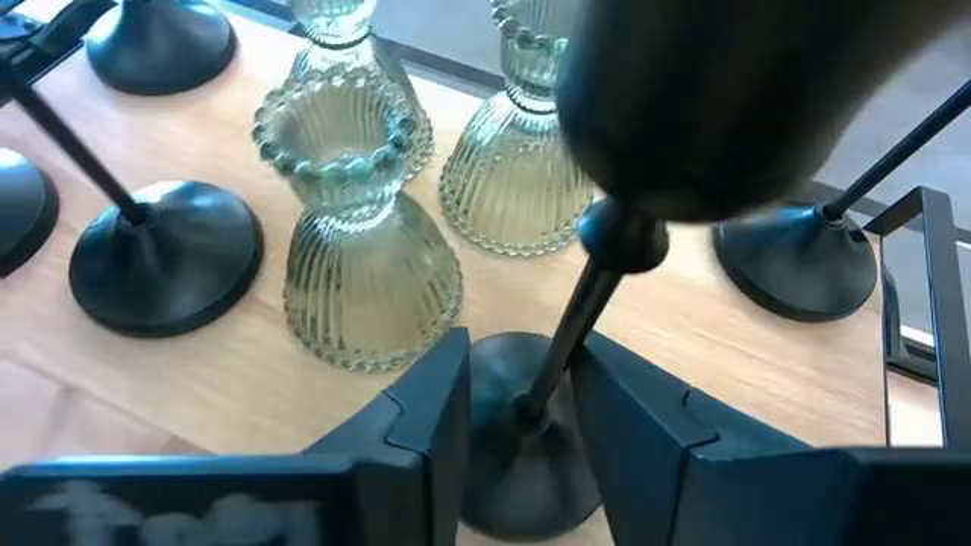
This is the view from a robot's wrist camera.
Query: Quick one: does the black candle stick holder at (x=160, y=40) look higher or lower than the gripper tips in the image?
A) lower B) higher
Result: B
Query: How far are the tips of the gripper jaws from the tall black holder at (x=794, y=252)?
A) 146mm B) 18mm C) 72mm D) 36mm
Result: A
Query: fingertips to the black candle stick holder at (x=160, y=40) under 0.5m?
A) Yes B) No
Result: A
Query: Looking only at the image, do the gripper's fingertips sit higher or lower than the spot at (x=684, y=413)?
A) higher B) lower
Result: A
